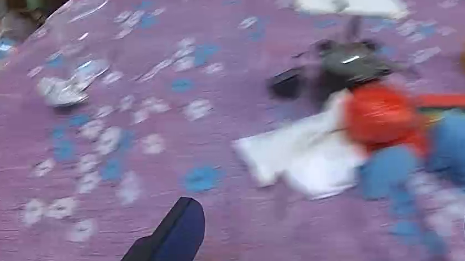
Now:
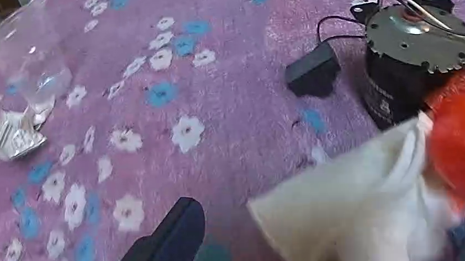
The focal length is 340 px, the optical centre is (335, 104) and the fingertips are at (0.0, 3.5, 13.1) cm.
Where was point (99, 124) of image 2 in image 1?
[134, 94]
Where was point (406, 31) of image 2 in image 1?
[345, 60]
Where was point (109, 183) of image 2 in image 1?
[140, 126]
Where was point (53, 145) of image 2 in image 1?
[92, 105]
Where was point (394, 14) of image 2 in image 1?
[339, 50]
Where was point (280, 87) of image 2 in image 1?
[263, 90]
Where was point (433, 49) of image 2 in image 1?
[357, 70]
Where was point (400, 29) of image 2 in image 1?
[341, 59]
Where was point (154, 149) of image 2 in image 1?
[175, 114]
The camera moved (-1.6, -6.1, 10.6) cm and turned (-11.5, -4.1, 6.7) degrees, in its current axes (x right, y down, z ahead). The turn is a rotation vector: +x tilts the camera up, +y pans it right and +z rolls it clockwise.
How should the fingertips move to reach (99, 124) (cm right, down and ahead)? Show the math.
In image 1: (134, 94)
Lens distortion: large, but it mostly cancels out here
Without the rotation = (134, 94) rotated by (11.5, 4.1, -6.7) degrees = (158, 48)
Parallax in y = 48 - 124 = -76 px
Pixels from centre = 48 - 104 = -56 px
Depth = (focal length · move down - pixels from centre · move ahead) / parallax = (340 · (-6.1) - (-56) · 10.6) / (-76) = (-2074 - (-593.6)) / (-76) = -1480.4 / (-76) = 19.5 cm
Right of the camera ≈ -16.4 cm
Down from the camera ≈ 1.4 cm
Offset = (right, down, depth) - fingertips = (-16.4, 1.4, 19.5) - (0.0, 3.5, 13.1) = (-16.4, -2.1, 6.4) cm
Would closing now pinch that exact spot? no
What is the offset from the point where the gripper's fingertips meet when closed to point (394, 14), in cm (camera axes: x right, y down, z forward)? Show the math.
In image 1: (339, 50)
Lens distortion: small
Without the rotation = (339, 50) rotated by (11.5, 4.1, -6.7) degrees = (353, -25)
Parallax in x = 353 - 394 = -41 px
Pixels from centre = 353 - 335 = 18 px
Depth = (focal length · move right - pixels from centre · move ahead) / parallax = (340 · (-1.6) - 18 · 10.6) / (-41) = (-544 - 190.8) / (-41) = -734.8 / (-41) = 17.9 cm
Right of the camera ≈ 3.2 cm
Down from the camera ≈ -4.9 cm
Offset = (right, down, depth) - fingertips = (3.2, -4.9, 17.9) - (0.0, 3.5, 13.1) = (3.2, -8.4, 4.8) cm
Would closing now pinch that exact spot? no
